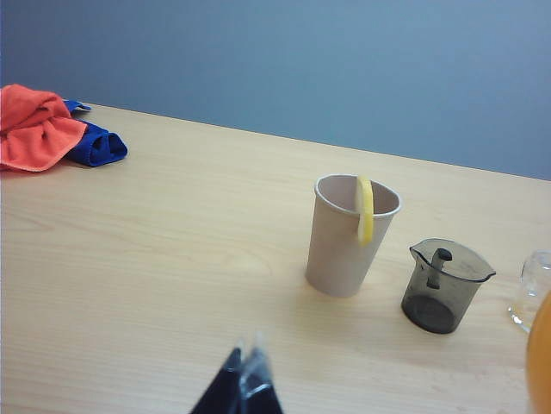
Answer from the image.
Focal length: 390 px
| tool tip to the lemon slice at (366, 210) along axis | 6.8 in |
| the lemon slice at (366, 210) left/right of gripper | Right |
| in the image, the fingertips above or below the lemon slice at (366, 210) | Below |
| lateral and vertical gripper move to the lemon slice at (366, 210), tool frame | Right by 2.6 in / down by 2.1 in |
